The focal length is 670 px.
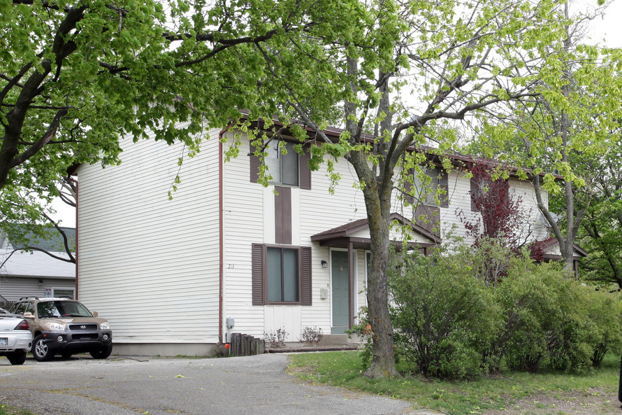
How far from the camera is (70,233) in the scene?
40368 millimetres

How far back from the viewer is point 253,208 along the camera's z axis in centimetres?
1849

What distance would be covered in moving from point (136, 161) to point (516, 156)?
12.8 meters

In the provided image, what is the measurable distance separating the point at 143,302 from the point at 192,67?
13.0 metres

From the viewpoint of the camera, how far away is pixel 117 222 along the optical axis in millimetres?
22343

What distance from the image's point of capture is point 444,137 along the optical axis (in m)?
12.0

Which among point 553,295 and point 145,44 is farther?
point 553,295

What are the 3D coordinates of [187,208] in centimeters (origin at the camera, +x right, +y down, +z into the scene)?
(-352, 2, 1918)

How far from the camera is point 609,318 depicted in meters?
13.1

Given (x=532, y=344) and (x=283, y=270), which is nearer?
(x=532, y=344)

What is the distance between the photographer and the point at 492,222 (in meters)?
21.8

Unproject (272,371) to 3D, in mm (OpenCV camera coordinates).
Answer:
(-759, 3216, 13032)

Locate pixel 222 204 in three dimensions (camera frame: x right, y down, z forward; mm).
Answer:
(-2348, -72, 17823)

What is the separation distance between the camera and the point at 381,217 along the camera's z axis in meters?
11.8

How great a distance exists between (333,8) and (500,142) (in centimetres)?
480

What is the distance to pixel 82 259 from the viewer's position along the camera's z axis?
79.1 ft

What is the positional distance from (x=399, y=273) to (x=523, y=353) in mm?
3049

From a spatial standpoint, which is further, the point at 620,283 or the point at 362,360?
the point at 620,283

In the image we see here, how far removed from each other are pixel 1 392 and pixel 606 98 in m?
9.95

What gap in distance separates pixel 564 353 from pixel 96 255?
16.3 metres

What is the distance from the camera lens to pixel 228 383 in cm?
1115

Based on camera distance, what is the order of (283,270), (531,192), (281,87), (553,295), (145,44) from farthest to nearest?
1. (531,192)
2. (283,270)
3. (553,295)
4. (281,87)
5. (145,44)

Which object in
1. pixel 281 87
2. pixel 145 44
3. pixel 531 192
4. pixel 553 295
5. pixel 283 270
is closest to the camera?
pixel 145 44
